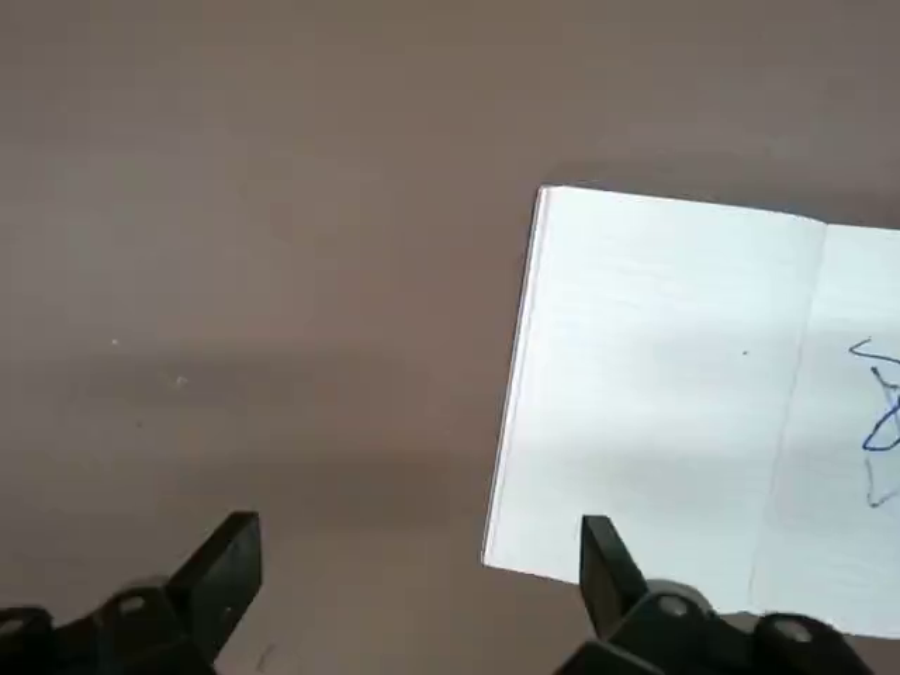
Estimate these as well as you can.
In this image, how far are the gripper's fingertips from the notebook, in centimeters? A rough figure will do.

19cm.

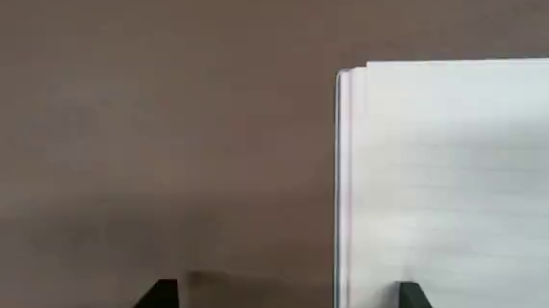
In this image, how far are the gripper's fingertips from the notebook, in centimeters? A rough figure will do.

9cm.

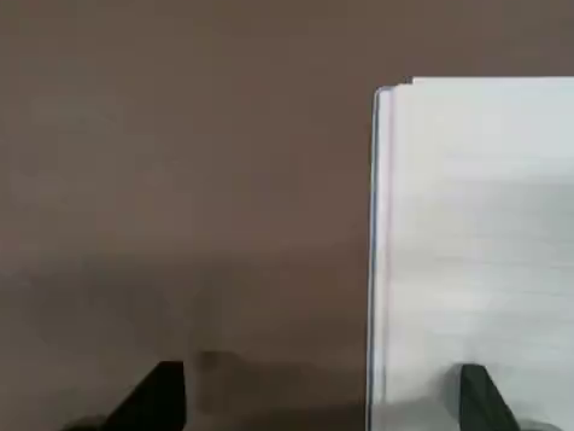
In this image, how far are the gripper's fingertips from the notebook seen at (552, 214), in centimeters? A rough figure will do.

9cm.

